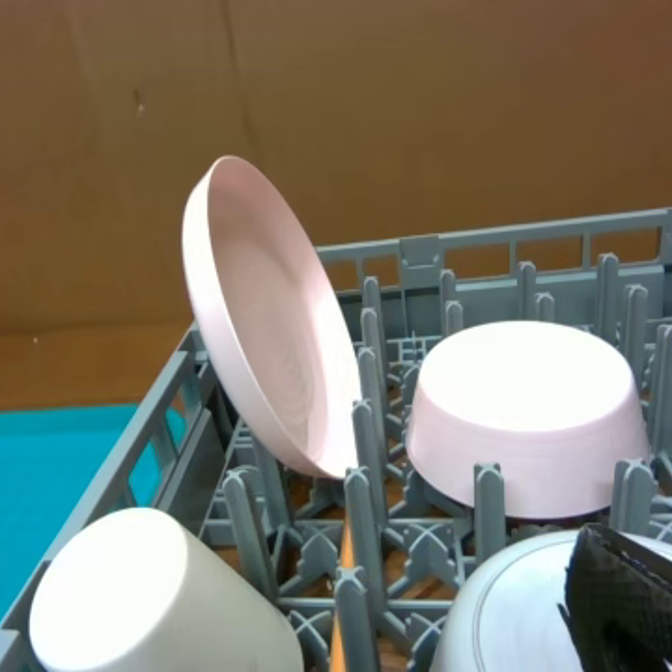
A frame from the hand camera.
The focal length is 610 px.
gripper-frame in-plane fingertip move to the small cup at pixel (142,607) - 3.9 cm left, 7.4 cm down
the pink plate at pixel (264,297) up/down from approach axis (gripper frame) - 5.8 cm down
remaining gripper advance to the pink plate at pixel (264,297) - 26.1 cm
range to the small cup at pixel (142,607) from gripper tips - 10.0 cm
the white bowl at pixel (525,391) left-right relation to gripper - right
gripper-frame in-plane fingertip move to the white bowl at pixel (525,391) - 11.1 cm right, 6.6 cm down
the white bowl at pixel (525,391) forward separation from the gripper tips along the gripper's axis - 16.6 cm
